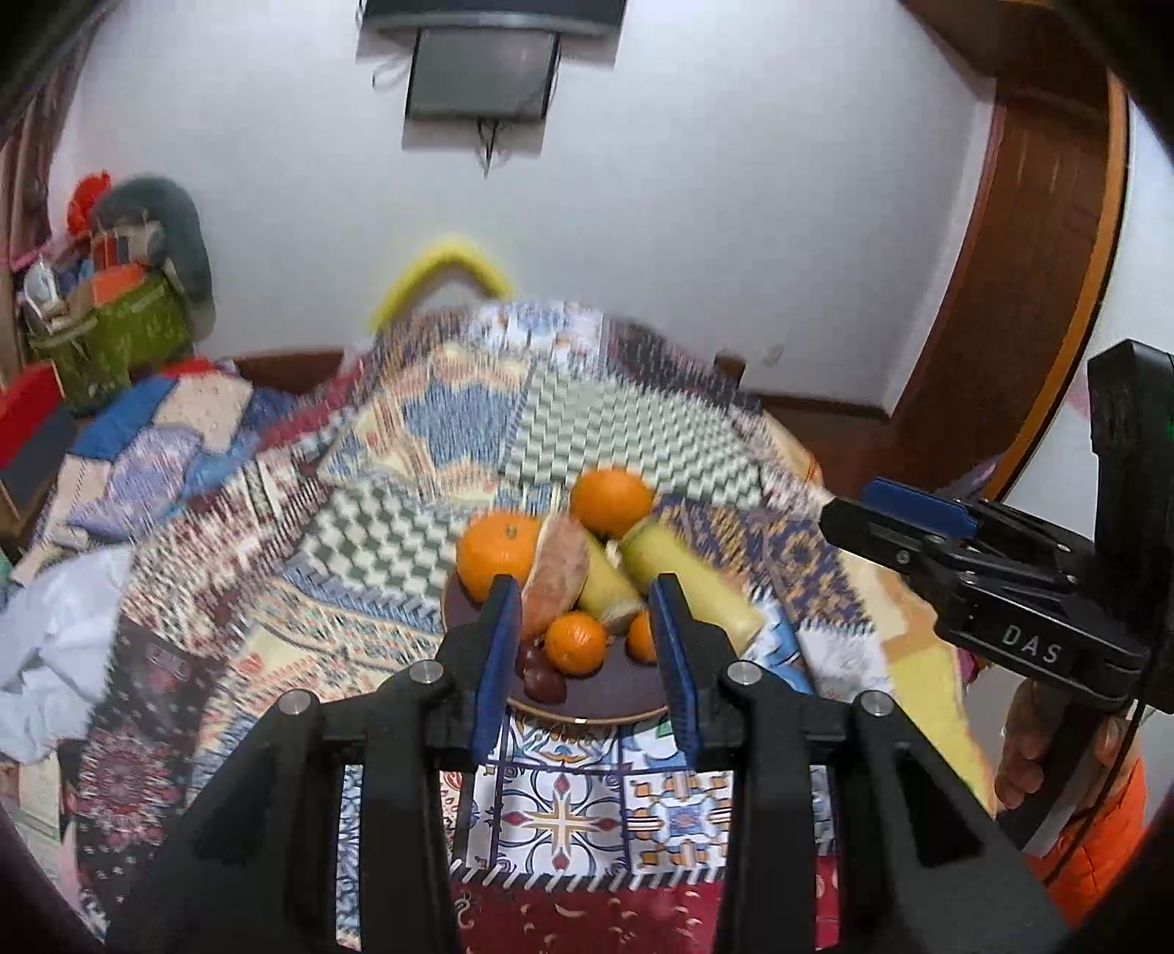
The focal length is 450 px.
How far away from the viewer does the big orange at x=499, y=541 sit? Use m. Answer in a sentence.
The big orange at x=499, y=541 is at a depth of 0.272 metres.
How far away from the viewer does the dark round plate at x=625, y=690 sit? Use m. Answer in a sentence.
The dark round plate at x=625, y=690 is at a depth of 0.239 metres.
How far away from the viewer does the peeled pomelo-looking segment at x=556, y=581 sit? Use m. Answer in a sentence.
The peeled pomelo-looking segment at x=556, y=581 is at a depth of 0.261 metres.
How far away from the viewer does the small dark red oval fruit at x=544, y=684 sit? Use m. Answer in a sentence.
The small dark red oval fruit at x=544, y=684 is at a depth of 0.233 metres.
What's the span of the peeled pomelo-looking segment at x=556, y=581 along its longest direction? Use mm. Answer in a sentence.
The longest measurement of the peeled pomelo-looking segment at x=556, y=581 is around 74 millimetres.
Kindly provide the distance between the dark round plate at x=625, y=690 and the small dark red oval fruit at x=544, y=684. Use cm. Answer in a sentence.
The direct distance between the dark round plate at x=625, y=690 and the small dark red oval fruit at x=544, y=684 works out to 4.7 centimetres.
